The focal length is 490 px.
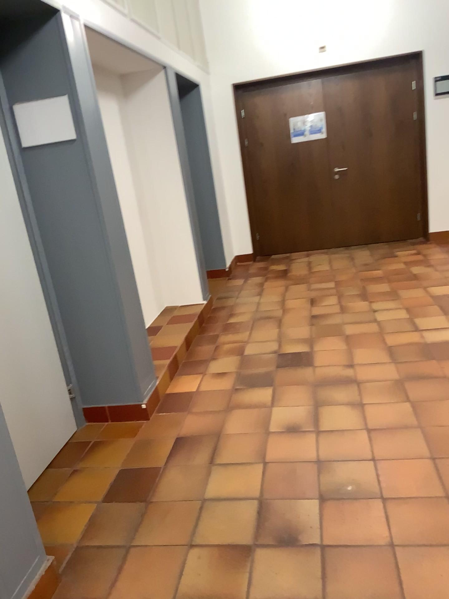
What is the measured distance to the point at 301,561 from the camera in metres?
1.72

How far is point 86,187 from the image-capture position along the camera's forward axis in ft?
8.39

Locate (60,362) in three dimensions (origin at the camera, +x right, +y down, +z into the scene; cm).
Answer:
(-90, 39, 274)

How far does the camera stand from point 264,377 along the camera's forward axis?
10.5 ft

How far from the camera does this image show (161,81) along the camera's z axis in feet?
13.4

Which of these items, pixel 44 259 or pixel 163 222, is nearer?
pixel 44 259

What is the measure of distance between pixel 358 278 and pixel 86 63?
130 inches

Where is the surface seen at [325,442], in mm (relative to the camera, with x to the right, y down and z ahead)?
(493, 724, 2398)

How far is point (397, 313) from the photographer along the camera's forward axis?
12.7 feet

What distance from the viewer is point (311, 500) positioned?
6.64 feet

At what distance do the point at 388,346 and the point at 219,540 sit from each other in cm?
192

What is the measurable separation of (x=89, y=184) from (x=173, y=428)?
1.39m

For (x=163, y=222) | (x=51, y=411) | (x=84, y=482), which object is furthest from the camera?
(x=163, y=222)

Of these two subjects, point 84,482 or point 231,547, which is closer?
point 231,547

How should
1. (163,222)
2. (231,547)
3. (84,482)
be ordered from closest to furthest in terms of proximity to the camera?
(231,547)
(84,482)
(163,222)

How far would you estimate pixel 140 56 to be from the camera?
140 inches

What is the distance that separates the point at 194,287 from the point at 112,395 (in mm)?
1886

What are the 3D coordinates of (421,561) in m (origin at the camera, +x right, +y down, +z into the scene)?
(0.67, 0.91, 1.67)

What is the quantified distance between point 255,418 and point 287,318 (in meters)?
1.58

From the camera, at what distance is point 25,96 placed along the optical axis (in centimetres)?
246

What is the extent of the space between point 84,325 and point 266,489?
1343 mm

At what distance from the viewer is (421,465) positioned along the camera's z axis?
7.02ft

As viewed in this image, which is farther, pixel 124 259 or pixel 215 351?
pixel 215 351
